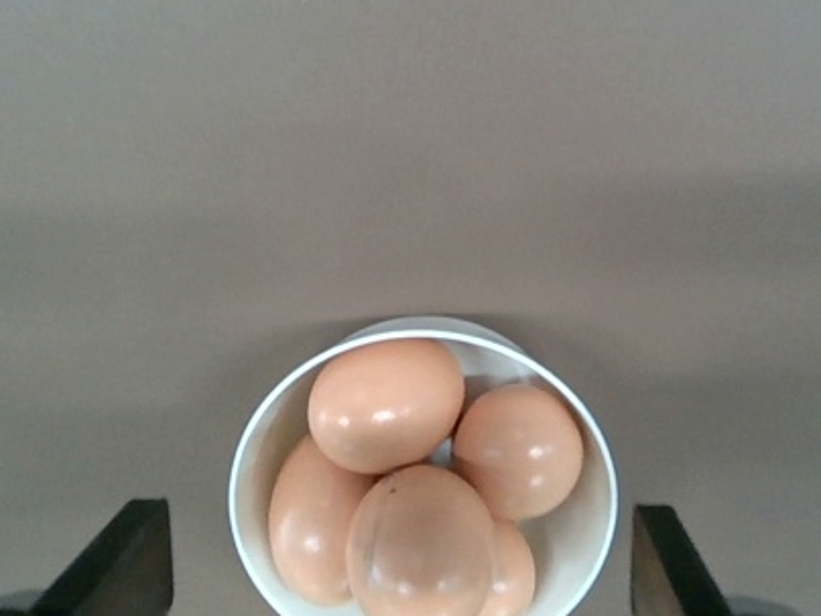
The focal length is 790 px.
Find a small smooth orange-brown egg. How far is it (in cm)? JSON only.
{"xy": [318, 497], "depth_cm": 23.6}
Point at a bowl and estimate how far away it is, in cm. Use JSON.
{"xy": [570, 537], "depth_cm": 24.8}
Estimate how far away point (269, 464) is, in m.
0.256
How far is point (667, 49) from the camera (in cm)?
25.0
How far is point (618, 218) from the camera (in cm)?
26.2
